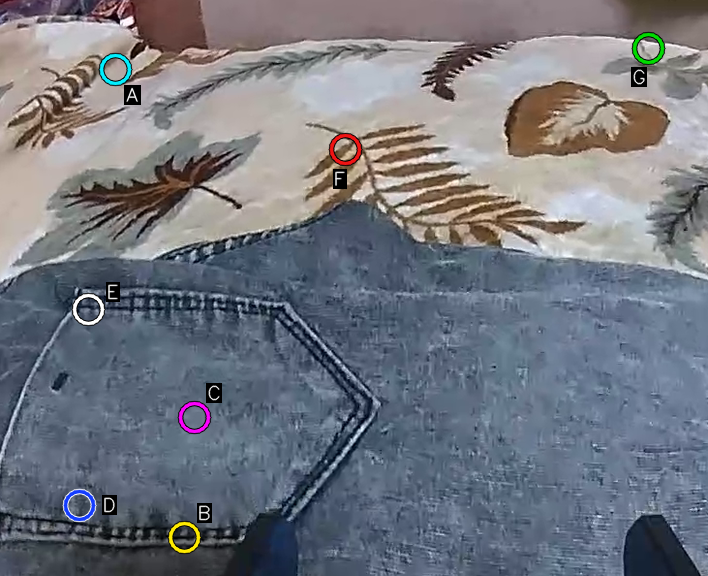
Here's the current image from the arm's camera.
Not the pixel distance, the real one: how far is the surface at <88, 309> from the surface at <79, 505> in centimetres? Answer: Best guess: 9.1 centimetres.
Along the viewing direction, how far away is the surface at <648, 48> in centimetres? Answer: Maybe 53.9 centimetres.
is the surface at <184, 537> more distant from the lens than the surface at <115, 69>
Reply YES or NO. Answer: NO
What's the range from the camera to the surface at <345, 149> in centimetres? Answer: Maybe 38.1 centimetres.
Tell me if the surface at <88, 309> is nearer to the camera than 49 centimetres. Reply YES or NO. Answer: YES
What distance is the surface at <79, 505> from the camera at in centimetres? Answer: 16.2 centimetres or so.
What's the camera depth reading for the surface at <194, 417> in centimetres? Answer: 19.7 centimetres or so.
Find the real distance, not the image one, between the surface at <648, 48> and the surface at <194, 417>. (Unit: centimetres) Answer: I'd say 57.9 centimetres.
